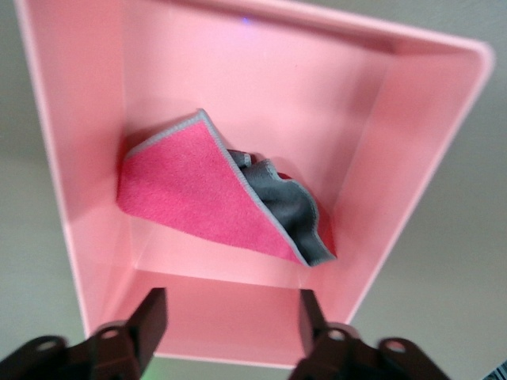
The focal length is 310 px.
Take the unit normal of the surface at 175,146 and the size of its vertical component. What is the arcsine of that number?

69 degrees

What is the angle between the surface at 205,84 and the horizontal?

3 degrees

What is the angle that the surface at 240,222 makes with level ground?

2 degrees

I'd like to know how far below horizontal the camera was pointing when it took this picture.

58 degrees

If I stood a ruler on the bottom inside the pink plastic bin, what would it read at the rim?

9.8 centimeters

